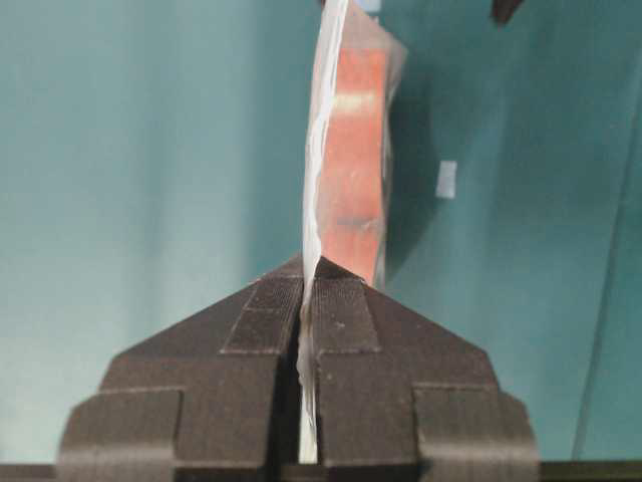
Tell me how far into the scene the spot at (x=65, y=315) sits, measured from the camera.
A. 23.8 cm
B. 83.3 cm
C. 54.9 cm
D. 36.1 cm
D
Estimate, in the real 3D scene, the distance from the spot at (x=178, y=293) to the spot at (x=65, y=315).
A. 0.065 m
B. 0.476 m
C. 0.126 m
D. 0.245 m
A
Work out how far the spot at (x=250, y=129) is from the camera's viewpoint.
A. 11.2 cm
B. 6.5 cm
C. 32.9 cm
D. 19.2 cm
C
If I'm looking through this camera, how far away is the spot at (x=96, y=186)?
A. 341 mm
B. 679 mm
A
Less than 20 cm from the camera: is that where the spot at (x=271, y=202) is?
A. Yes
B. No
B
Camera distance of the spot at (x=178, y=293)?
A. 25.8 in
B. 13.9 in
B
